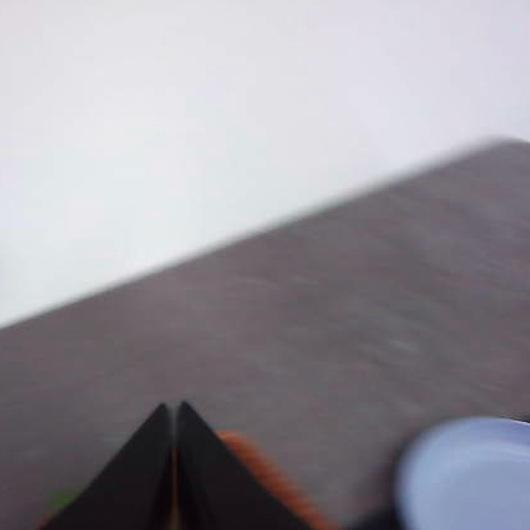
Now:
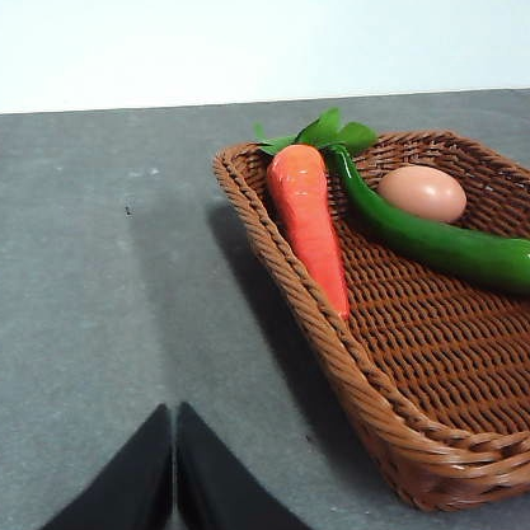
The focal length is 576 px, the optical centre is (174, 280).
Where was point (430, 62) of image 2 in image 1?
[192, 235]
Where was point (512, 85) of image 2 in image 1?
[264, 229]
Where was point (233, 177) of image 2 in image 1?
out of view
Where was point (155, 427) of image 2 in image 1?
on the gripper
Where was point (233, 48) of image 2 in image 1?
[6, 281]
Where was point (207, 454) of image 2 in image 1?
on the gripper
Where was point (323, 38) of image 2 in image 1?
[91, 247]
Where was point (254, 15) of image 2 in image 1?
[19, 250]
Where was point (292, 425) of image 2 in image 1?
out of view
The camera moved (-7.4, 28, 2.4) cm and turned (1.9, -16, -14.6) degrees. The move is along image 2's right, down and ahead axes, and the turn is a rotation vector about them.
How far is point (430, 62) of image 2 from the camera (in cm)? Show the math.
In image 1: (192, 235)
Lens distortion: small
With the camera's turn undone = (192, 235) rotated by (-1.9, 16, 14.6) degrees = (366, 280)
Disparity in y = 280 - 62 = 218 px
Pixels from centre = 280 - 280 = 0 px
Depth = (focal length × move down - pixels from centre × move ahead) / disparity = (576 × 28 - 0 × 2.4) / 218 = (16128 - 0) / 218 = 16128 / 218 = 74.0 cm
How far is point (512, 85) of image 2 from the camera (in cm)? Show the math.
In image 1: (264, 229)
Lens distortion: small
With the camera's turn undone = (264, 229) rotated by (-1.9, 16, 14.6) degrees = (448, 293)
Disparity in y = 293 - 85 = 208 px
Pixels from centre = 293 - 280 = 13 px
Depth = (focal length × move down - pixels from centre × move ahead) / disparity = (576 × 28 - 13 × 2.4) / 208 = (16128 - 31.2) / 208 = 16096.8 / 208 = 77.4 cm
